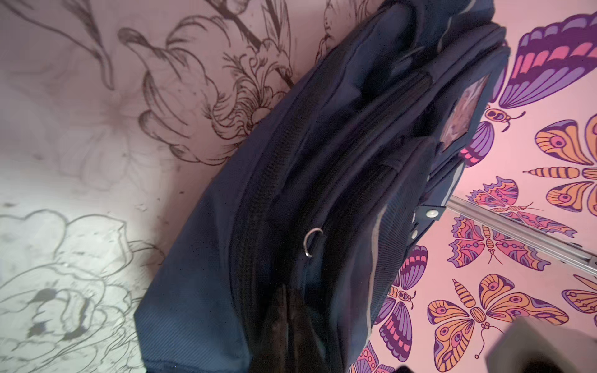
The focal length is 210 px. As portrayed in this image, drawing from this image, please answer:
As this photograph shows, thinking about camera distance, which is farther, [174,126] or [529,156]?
[529,156]

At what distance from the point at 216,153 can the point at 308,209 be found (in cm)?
5.8

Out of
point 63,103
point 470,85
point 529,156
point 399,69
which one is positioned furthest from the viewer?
point 529,156

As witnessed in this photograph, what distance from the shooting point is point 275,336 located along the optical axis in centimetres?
6.7

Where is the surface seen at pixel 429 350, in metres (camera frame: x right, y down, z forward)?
(0.410, 0.452, 0.599)

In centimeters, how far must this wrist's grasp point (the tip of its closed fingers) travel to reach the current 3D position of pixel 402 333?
75.7

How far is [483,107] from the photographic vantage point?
0.20 meters

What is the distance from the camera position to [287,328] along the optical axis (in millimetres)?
71

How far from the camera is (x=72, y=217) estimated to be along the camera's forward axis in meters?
0.09

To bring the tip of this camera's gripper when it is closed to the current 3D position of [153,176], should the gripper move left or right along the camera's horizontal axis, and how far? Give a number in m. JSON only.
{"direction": "left", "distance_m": 0.062}

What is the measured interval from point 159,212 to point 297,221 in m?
0.07

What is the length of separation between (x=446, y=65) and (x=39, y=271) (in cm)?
24.2

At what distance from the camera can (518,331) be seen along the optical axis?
0.08 metres

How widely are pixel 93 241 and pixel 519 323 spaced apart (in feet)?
0.58

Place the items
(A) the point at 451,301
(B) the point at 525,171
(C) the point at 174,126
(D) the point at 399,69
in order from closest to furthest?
(C) the point at 174,126
(D) the point at 399,69
(B) the point at 525,171
(A) the point at 451,301

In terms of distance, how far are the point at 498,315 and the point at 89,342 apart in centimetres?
86.1

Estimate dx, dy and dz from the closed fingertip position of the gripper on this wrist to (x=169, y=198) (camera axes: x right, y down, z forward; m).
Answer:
(-0.060, -0.043, 0.015)

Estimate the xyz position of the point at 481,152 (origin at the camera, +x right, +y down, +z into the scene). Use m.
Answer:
(0.459, -0.066, 0.492)

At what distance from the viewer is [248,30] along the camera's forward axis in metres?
0.10

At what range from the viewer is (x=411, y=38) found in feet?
0.48

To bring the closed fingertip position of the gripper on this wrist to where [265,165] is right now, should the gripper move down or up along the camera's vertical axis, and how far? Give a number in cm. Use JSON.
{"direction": "up", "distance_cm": 5.8}

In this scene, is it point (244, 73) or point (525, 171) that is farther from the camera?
point (525, 171)

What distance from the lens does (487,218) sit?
65.1 centimetres

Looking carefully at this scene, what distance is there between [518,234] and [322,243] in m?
0.83

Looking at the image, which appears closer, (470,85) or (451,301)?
(470,85)

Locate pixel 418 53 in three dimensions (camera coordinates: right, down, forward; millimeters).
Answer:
(94, -86, 149)

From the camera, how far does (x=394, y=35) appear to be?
14.1 cm
